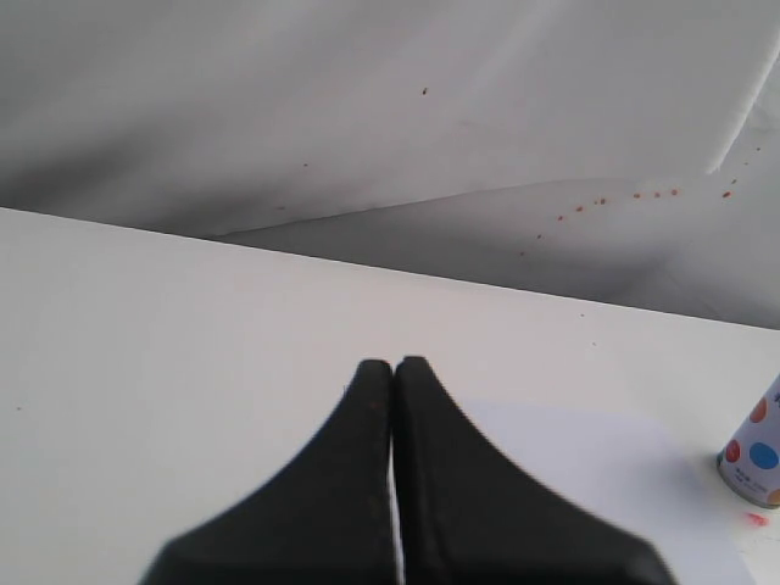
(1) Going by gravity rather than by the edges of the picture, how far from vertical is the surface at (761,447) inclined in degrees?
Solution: 0
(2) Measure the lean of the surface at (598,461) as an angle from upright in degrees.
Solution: 89
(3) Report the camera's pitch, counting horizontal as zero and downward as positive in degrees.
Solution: 34
